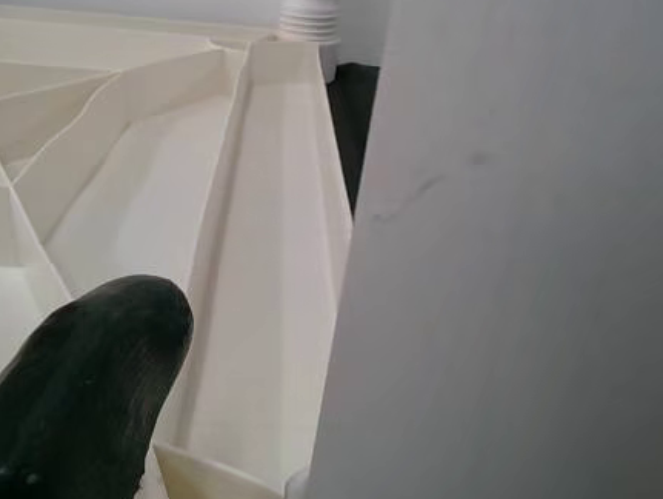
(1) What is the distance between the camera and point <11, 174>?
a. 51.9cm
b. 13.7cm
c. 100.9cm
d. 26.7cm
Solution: d
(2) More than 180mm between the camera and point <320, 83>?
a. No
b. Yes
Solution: b
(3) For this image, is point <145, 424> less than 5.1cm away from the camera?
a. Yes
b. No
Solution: b
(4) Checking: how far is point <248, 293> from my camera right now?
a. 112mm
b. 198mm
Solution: b
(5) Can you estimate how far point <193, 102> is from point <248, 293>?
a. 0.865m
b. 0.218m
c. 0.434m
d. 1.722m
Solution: b
